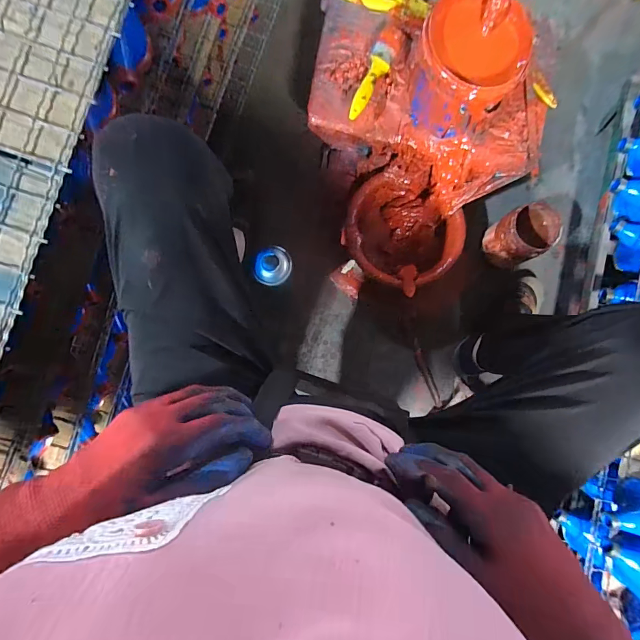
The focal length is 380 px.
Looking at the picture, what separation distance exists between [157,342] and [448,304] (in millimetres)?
592

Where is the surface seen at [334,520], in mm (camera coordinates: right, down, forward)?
(9, 111, 202)

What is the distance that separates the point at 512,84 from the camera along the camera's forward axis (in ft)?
1.651

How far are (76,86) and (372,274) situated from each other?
1.553 ft

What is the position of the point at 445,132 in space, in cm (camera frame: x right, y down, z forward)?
(20.1, -29.5, 60.0)

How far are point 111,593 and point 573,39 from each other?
1173 mm

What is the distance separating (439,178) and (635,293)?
0.377m

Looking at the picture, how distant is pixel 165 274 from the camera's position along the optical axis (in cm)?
33.2

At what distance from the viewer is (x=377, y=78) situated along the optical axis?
0.589 meters

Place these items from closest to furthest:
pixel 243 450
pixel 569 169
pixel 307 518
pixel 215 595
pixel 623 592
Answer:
pixel 215 595
pixel 307 518
pixel 243 450
pixel 623 592
pixel 569 169

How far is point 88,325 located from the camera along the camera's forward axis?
0.553m

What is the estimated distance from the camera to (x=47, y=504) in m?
0.222

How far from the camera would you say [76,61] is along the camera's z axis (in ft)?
1.343

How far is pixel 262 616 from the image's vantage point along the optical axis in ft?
0.502

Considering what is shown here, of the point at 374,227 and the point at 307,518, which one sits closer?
the point at 307,518

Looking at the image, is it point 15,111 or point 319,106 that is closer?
point 15,111

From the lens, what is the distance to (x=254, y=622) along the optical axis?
0.493 ft

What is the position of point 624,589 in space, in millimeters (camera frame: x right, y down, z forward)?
(478, 423, 541)

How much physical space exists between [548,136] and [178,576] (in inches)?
40.41

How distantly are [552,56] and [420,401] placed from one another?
2.134ft

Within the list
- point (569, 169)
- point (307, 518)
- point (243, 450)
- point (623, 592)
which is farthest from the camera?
point (569, 169)

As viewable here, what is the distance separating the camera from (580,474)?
0.339 meters

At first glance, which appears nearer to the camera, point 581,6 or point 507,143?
point 507,143
